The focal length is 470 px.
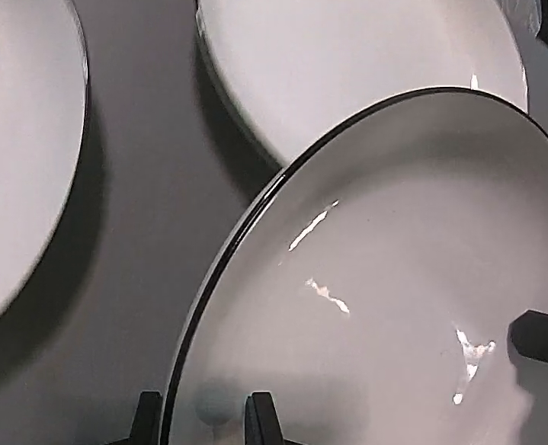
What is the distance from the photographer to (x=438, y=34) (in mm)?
204

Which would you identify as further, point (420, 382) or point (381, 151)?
point (420, 382)

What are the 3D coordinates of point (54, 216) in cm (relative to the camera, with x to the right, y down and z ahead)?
(-6.5, -0.3, 13.0)

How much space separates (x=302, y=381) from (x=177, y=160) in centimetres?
8.9

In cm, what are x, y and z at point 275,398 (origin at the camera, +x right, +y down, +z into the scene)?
(0.1, 4.7, 11.9)

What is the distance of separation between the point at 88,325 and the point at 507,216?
5.87 inches

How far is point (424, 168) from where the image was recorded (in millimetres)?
133

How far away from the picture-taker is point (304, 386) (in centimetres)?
12.4

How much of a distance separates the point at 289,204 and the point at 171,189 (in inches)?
2.60

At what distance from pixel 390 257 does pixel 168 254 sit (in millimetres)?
76

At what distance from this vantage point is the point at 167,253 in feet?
0.529

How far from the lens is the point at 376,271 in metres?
0.135

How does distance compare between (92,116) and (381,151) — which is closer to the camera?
(381,151)

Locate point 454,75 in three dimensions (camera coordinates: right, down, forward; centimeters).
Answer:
(8.8, -7.1, 20.6)

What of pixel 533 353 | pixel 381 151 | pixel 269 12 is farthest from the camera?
pixel 269 12

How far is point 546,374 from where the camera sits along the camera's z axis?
15.3 centimetres

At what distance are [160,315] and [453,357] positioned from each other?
0.345 feet

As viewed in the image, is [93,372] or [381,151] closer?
[381,151]

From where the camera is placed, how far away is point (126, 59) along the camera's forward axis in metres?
0.160

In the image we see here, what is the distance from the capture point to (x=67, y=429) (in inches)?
5.57

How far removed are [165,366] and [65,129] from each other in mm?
89

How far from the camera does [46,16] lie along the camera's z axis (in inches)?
5.32

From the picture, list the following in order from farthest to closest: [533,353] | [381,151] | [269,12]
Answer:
[269,12] → [533,353] → [381,151]
